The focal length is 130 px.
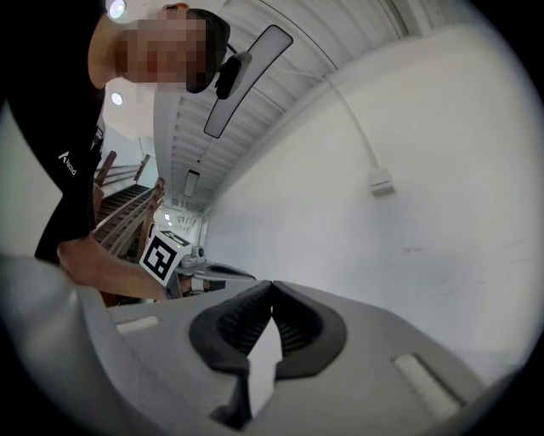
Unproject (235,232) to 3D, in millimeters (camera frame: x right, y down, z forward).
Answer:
(-439, 162, 1469)

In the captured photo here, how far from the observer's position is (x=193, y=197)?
3.594 m

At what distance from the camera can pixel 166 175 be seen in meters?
2.386

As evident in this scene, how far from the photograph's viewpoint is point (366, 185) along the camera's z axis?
48.2 cm

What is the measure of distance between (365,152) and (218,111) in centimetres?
129.9

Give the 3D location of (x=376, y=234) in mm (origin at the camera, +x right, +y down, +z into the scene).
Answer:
(398, 62, 411)

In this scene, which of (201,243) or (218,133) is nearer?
(218,133)

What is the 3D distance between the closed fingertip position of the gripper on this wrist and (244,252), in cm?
115.0

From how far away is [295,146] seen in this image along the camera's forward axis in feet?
3.152

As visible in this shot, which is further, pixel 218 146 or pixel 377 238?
pixel 218 146

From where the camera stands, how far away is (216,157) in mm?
2115

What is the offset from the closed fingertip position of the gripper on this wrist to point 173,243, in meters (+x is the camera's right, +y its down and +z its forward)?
(-0.151, -0.012, 0.066)

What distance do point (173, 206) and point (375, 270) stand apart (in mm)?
5622

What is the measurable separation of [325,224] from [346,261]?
203mm

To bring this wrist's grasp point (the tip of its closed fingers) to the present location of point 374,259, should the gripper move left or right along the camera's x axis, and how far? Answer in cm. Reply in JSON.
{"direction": "right", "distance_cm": 38.7}

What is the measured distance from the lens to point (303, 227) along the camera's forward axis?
28.28 inches

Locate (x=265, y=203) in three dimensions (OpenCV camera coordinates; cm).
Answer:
(-6.5, -12.4, 109.5)

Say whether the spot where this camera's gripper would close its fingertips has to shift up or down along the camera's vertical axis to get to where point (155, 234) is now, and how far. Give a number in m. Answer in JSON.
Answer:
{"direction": "up", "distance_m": 0.027}

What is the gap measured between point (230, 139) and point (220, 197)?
120.5cm

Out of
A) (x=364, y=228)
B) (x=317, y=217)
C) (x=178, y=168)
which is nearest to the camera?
(x=364, y=228)

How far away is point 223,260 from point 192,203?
133.98 inches

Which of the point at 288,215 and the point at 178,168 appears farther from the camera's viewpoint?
the point at 178,168

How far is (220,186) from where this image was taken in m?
2.869

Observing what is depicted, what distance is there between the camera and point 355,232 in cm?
48.2

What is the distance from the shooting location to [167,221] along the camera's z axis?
4.943m

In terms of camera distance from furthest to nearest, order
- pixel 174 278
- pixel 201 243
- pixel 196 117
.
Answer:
pixel 201 243
pixel 196 117
pixel 174 278

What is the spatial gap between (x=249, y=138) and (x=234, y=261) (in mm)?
1736
